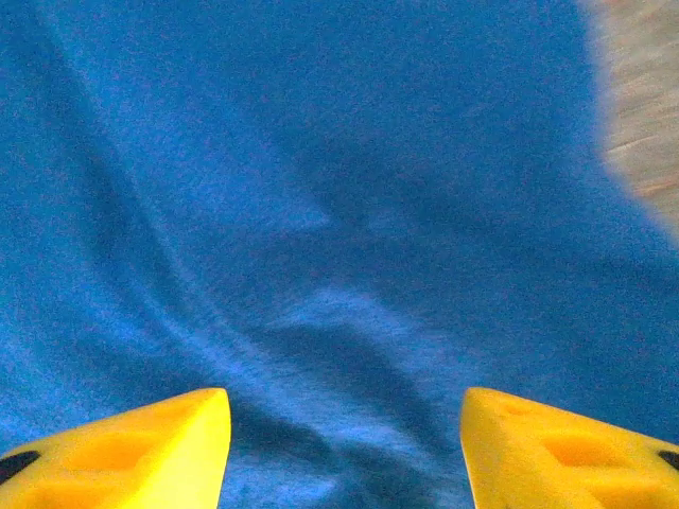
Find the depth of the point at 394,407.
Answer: 11.1 cm
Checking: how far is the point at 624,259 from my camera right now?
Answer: 10.6 cm
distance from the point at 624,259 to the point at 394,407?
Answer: 7.1 cm
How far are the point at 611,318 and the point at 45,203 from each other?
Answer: 15.2 cm
